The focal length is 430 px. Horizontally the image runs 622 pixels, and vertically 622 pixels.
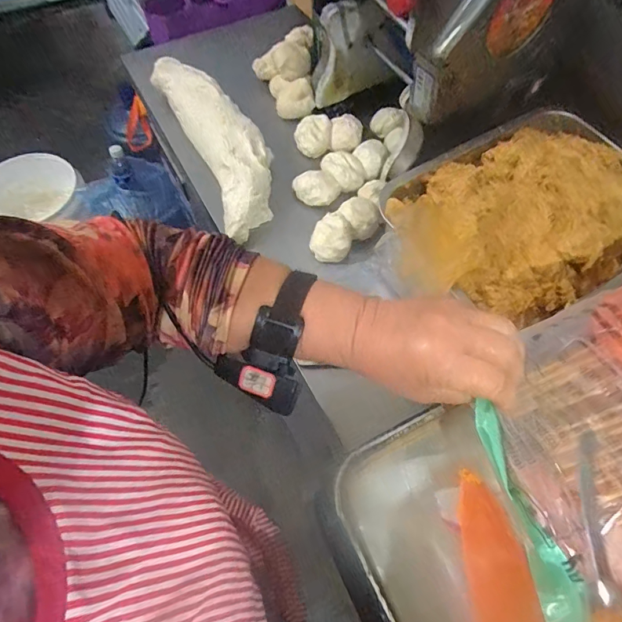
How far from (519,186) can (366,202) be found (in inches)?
8.65

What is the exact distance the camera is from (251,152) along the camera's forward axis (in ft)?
2.31

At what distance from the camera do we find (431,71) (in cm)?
52.6

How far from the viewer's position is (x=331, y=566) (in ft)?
3.73

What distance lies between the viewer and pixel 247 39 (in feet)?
3.46

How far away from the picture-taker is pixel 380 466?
341 mm

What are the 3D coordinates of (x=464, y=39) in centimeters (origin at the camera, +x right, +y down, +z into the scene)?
(17.4, -30.8, 50.4)

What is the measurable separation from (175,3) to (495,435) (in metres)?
1.24

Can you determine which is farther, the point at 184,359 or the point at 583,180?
the point at 184,359

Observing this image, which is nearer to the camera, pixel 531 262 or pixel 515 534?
pixel 515 534

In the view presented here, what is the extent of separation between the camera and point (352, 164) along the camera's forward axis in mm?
752

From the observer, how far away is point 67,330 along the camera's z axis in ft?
0.79

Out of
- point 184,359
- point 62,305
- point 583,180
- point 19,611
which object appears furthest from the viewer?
point 184,359

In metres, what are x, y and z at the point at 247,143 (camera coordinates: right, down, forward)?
(-0.105, -0.275, 0.715)

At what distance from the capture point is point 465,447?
34.2 centimetres

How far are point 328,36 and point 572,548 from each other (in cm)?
76.3

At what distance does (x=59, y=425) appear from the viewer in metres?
0.20

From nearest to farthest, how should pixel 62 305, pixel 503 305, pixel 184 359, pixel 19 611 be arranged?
pixel 19 611 < pixel 62 305 < pixel 503 305 < pixel 184 359

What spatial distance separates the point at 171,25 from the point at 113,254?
1.15 metres

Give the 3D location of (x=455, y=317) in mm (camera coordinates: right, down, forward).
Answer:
(92, 5, 272)

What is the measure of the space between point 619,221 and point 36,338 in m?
0.62

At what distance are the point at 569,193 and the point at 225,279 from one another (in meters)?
0.44

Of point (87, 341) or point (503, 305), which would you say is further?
point (503, 305)
